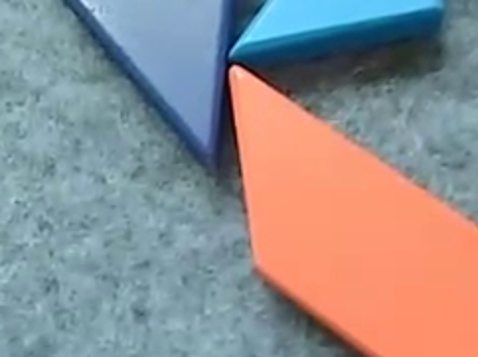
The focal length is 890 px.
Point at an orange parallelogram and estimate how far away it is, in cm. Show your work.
Location: (366, 251)
Endpoints: (333, 330), (433, 195)
Apparent size = sqrt((433 - 333)^2 + (330 - 195)^2) = 168 px
Actual size: about 2.5 cm
Depth = focal length * actual size / apparent size = 890 * 2.5 / 168 = 13.2 cm
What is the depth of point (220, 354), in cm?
14.7
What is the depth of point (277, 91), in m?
0.15
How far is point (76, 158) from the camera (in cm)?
15.8
